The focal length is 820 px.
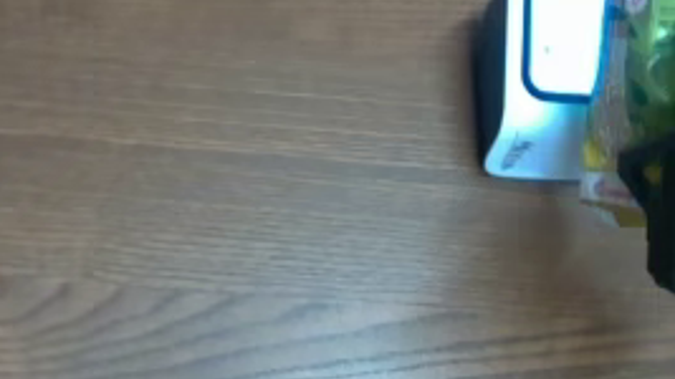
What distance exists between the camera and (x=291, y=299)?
481mm

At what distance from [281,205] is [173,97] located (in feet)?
0.320

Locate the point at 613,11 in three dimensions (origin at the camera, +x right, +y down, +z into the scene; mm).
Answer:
(140, -90, 425)

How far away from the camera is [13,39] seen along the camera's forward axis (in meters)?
0.519

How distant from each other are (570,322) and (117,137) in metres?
0.300

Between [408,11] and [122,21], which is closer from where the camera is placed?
[122,21]

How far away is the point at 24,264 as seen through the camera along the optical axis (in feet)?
1.525

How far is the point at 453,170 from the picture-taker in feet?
1.745

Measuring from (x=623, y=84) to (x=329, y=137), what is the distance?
0.185 metres

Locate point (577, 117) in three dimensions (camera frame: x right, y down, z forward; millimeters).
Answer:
(142, -42, 488)

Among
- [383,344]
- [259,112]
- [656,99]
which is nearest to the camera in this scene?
[656,99]

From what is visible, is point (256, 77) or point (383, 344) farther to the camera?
point (256, 77)

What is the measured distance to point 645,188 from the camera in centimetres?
38.7

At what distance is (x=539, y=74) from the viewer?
1.596ft

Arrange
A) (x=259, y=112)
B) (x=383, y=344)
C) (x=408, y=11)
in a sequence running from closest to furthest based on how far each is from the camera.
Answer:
(x=383, y=344) → (x=259, y=112) → (x=408, y=11)

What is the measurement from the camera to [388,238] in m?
0.506

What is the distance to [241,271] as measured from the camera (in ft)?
1.587

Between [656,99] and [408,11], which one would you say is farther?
[408,11]

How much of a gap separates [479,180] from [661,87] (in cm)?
15.2

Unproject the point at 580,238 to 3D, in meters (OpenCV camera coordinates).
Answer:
(0.157, 0.032, 0.527)

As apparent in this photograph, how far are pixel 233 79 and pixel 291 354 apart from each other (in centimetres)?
18.1

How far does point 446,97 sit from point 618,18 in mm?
151

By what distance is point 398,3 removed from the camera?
575 millimetres
